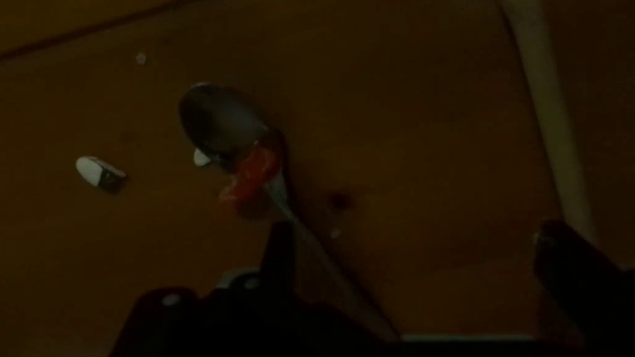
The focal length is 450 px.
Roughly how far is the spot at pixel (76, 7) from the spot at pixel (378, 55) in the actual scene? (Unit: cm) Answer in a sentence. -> It comes to 12.4 cm.
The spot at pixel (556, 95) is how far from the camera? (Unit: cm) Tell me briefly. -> Looks like 18.6 cm.
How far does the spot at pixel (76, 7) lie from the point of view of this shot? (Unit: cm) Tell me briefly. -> Roughly 18.7 cm.
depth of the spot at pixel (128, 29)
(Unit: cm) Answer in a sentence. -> It's 18.9 cm away.
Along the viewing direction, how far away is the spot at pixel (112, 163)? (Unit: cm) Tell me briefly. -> Maybe 21.0 cm.
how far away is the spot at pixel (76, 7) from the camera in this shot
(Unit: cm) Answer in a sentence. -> It's about 18.7 cm away.
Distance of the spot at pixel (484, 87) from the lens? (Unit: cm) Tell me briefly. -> 19.1 cm or so.
